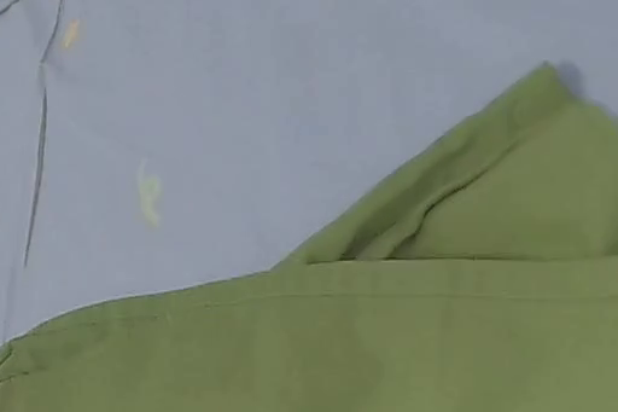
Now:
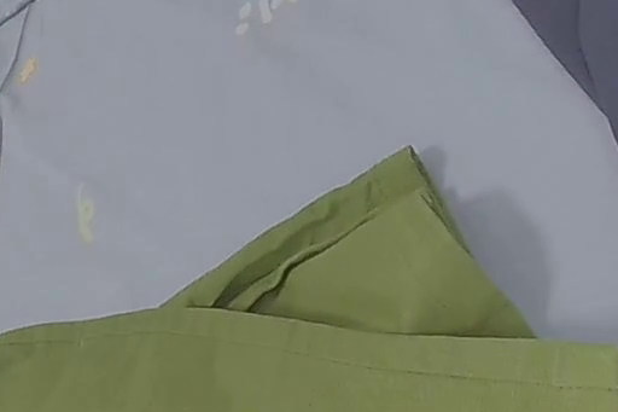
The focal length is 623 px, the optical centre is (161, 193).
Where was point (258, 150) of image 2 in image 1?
[356, 122]
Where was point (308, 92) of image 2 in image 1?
[413, 56]
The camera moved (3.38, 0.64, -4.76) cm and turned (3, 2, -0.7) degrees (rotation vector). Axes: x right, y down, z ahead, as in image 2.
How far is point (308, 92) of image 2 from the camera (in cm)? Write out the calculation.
Match in image 1: (413, 56)
Lens distortion: too large to triangulate
Estimated depth ≈ 36.5 cm
